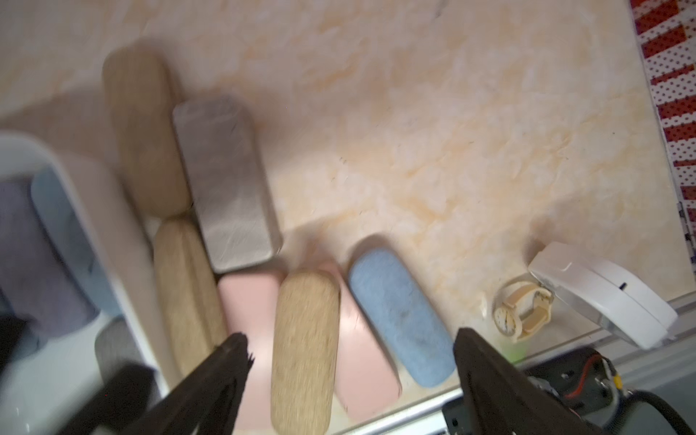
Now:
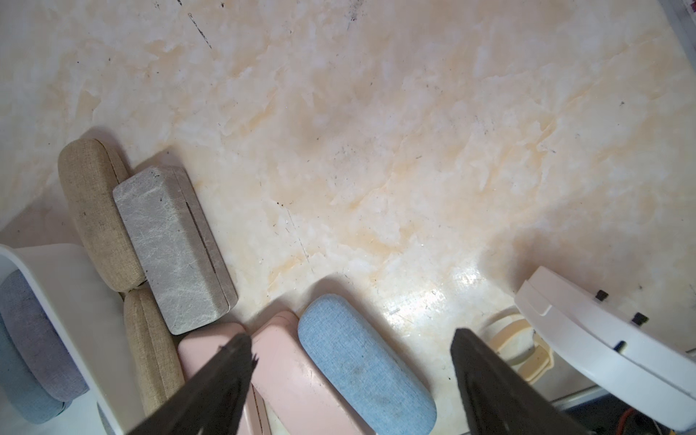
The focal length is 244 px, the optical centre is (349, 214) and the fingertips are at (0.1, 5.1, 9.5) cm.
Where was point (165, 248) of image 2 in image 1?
[227, 178]
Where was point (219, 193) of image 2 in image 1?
[281, 138]
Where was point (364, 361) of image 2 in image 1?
[410, 307]
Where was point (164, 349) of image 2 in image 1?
[207, 283]
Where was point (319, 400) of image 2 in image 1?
[360, 343]
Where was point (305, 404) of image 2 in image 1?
[346, 346]
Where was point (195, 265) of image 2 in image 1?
[258, 201]
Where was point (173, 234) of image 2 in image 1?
[239, 166]
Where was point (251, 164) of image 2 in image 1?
[320, 117]
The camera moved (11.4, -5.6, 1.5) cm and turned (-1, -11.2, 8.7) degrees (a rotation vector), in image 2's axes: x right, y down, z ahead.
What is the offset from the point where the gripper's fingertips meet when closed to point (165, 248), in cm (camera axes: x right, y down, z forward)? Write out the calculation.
Match in image 1: (227, 178)
Lens distortion: small
With the camera's turn undone = (227, 178) rotated by (1, 11.2, -8.7) degrees = (278, 191)
Shift in x = 278 − 165 = 113 px
Pixels from centre = 278 − 349 = -71 px
Depth = (focal length × move right − pixels from centre × move ahead) ÷ shift = (244 × 11.4 − (-71) × 1.5) ÷ 113 = (2781.6 − (-106.5)) ÷ 113 = 2888.1 ÷ 113 = 25.6 cm
Right of the camera ≈ -19.4 cm
Down from the camera ≈ 3.3 cm
From the fingertips = (right, down, depth) − fingertips = (-19.4, 3.3, 25.6) − (0.1, 5.1, 9.5) = (-19.5, -1.8, 16.1) cm
Would the fingertips close on that exact spot? no
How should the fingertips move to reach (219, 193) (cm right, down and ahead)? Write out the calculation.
Match in image 1: (281, 138)
Lens distortion: small
With the camera's turn undone = (281, 138) rotated by (1, 11.2, -8.7) degrees = (319, 144)
Shift in x = 319 − 219 = 100 px
Pixels from centre = 319 − 349 = -30 px
Depth = (focal length × move right − pixels from centre × move ahead) ÷ shift = (244 × 11.4 − (-30) × 1.5) ÷ 100 = (2781.6 − (-45)) ÷ 100 = 2826.6 ÷ 100 = 28.3 cm
Right of the camera = (x − centre x) × depth ÷ focal length = (219 − 349) × 28.3 ÷ 244 = -15.1 cm
Down from the camera = (y − centre y) × depth ÷ focal length = (193 − 214) × 28.3 ÷ 244 = -2.4 cm
From the fingertips = (right, down, depth) − fingertips = (-15.1, -2.4, 28.3) − (0.1, 5.1, 9.5) = (-15.2, -7.5, 18.8) cm
Would the fingertips close on that exact spot? no
